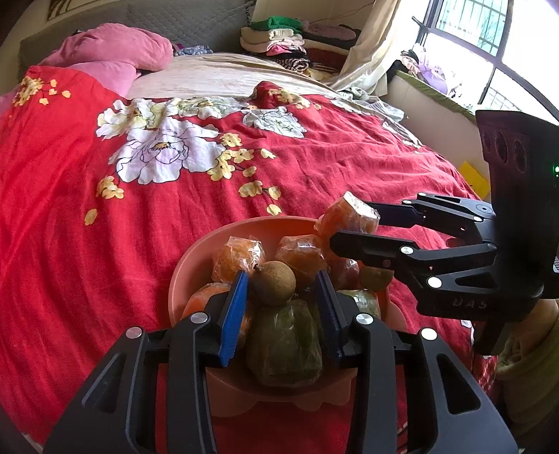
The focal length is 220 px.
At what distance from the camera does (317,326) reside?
112mm

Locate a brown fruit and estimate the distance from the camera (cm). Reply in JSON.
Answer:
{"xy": [273, 282], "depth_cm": 12.1}

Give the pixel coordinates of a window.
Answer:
(496, 42)

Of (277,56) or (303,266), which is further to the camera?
(277,56)

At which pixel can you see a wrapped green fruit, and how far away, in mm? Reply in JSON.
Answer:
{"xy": [284, 347], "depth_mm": 99}

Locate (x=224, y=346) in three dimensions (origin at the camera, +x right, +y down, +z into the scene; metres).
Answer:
(-0.020, 0.044, 0.071)

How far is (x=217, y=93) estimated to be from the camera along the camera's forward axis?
0.47m

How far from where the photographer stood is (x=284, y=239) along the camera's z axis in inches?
5.99

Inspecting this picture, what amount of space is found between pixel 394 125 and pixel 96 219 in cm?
61.7

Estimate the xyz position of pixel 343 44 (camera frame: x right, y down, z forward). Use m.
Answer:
(0.515, -1.482, 1.283)

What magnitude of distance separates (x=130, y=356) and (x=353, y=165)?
298 millimetres

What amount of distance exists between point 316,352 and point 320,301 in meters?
0.03

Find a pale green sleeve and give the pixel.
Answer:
(532, 354)

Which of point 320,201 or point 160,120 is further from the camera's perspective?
point 160,120

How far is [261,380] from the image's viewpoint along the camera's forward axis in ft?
0.31

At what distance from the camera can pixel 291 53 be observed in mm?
1202

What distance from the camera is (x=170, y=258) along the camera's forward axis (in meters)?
0.15

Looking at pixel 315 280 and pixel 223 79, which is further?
pixel 223 79

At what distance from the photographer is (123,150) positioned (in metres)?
0.21

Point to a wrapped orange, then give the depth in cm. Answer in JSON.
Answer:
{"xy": [347, 214], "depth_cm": 14.6}

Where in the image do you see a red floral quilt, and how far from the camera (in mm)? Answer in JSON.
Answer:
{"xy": [173, 210], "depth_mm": 174}

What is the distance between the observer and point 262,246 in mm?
166

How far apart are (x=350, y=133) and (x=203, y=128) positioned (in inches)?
10.12
